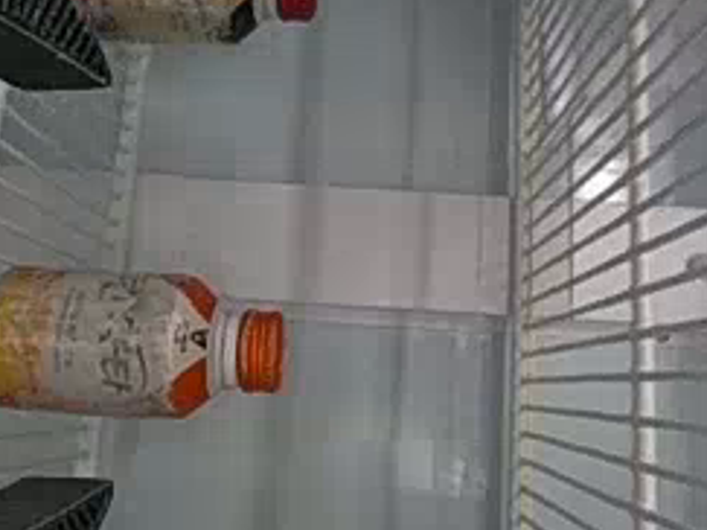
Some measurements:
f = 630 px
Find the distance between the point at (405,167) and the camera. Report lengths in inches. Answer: 18.0
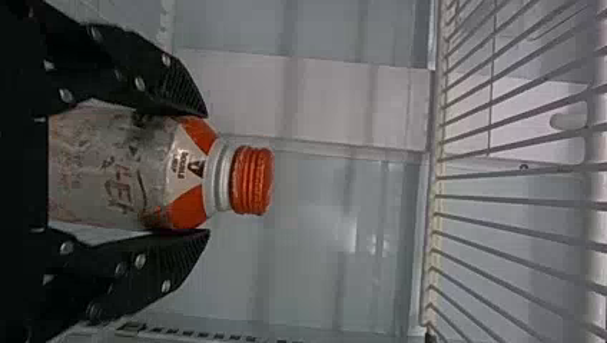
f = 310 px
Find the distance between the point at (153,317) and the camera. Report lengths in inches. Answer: 11.6
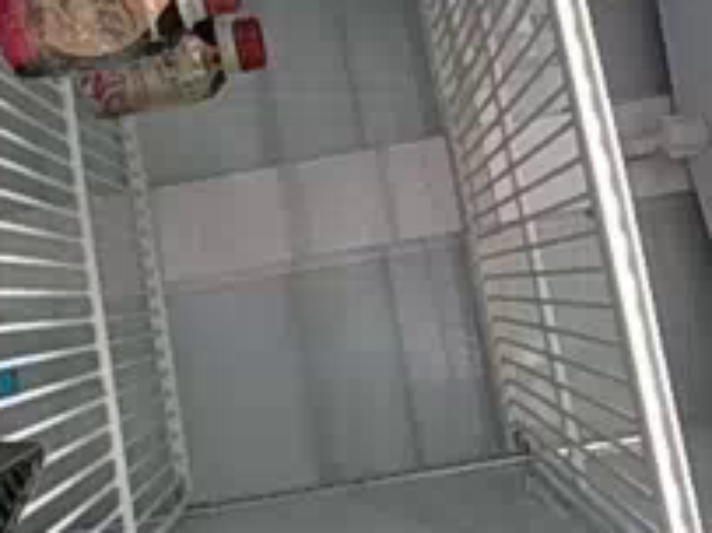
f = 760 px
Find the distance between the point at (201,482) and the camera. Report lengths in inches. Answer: 25.7
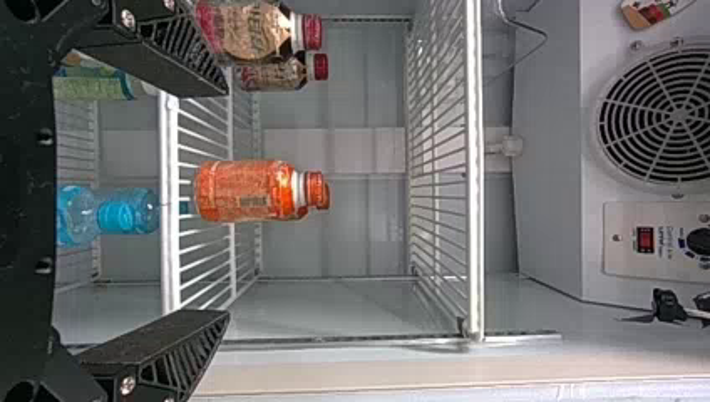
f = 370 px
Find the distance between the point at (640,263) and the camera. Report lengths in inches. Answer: 18.0
